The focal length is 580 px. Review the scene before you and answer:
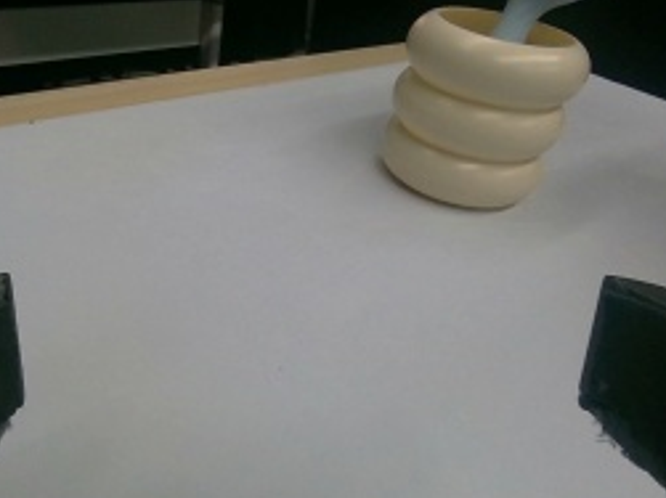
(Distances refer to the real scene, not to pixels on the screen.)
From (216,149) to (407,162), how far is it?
0.12 m

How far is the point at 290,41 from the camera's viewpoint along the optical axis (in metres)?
2.30

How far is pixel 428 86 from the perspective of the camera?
34.5 cm

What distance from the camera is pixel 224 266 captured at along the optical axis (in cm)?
27.8

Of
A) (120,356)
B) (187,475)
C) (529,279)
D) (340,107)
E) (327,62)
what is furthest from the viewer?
(327,62)

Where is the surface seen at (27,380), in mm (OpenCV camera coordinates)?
(-113, 49, 198)

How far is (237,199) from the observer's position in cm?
33.0

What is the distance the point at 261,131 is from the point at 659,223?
27.3cm

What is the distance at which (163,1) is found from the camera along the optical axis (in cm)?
176.4

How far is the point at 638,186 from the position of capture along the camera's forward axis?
458 mm

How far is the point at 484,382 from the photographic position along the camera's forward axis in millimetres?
254

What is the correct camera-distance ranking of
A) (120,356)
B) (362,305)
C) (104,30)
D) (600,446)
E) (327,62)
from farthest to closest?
(104,30), (327,62), (362,305), (600,446), (120,356)

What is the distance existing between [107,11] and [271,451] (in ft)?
5.76

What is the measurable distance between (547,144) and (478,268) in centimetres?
9.3

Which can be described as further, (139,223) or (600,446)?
(139,223)

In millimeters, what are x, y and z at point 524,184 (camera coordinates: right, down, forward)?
(114, -39, 372)

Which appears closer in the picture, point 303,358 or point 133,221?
point 303,358

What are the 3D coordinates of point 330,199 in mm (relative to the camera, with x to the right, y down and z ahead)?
(-3, -29, 351)

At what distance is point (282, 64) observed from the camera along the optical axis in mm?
602

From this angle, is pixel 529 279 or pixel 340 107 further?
pixel 340 107

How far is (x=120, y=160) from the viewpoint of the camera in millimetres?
339

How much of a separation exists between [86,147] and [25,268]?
0.12 m

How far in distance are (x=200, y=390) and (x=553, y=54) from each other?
25.5cm
